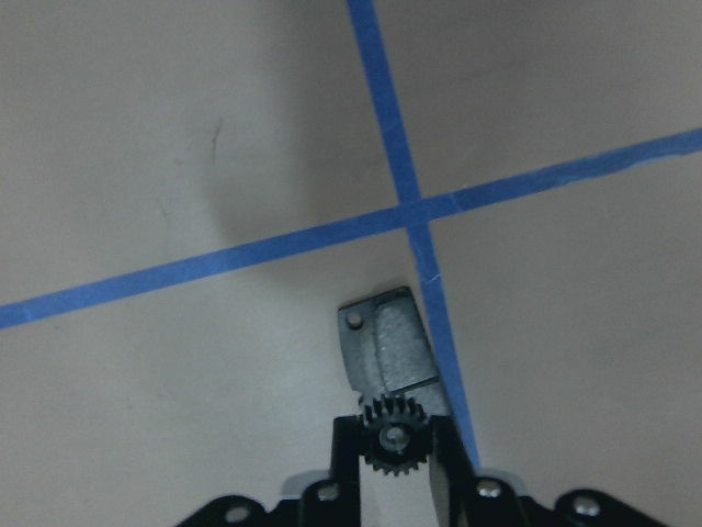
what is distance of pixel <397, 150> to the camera 0.212 metres
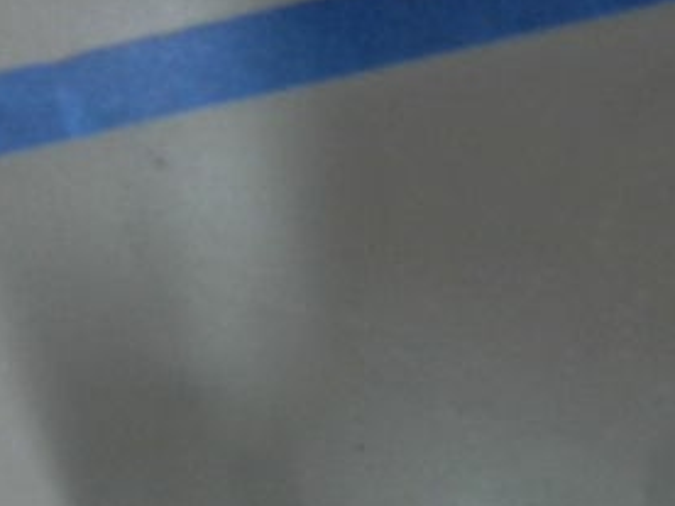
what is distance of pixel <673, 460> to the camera 0.161 metres
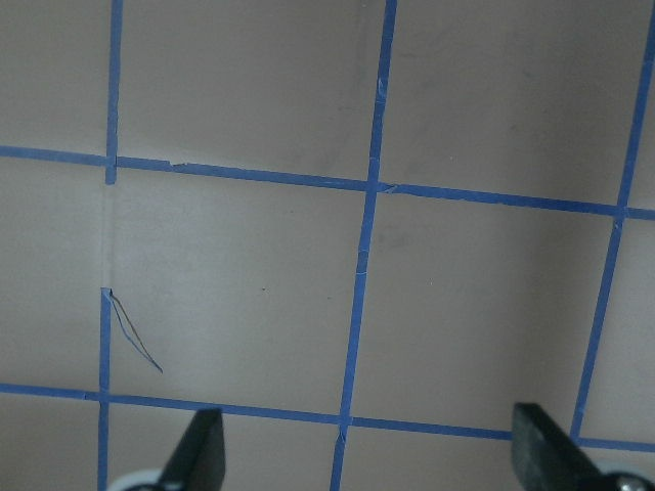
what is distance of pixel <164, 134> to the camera 0.442 metres
